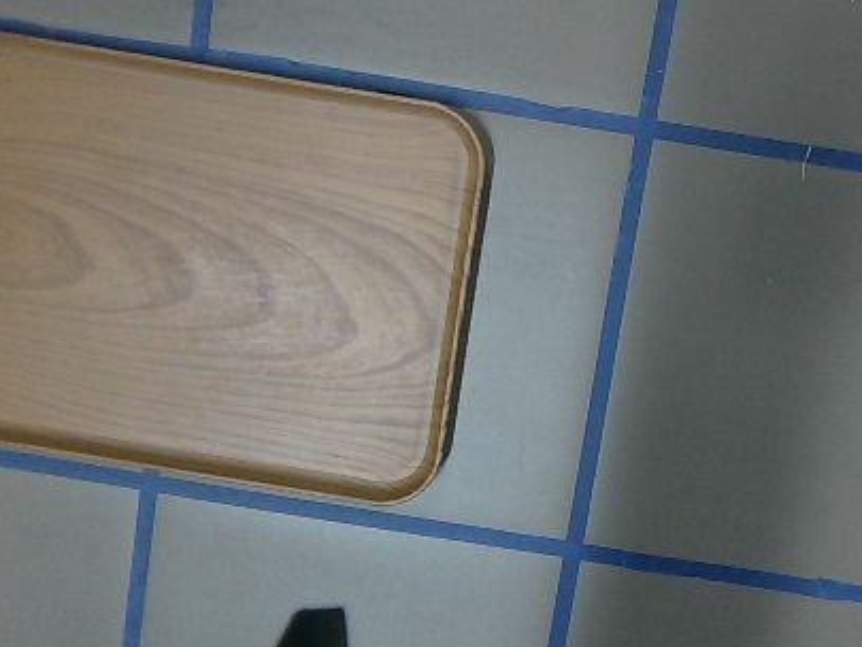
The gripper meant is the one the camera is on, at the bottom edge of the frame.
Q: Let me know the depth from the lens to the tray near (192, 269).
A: Looks like 0.538 metres.
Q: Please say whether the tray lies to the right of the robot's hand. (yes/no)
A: No.
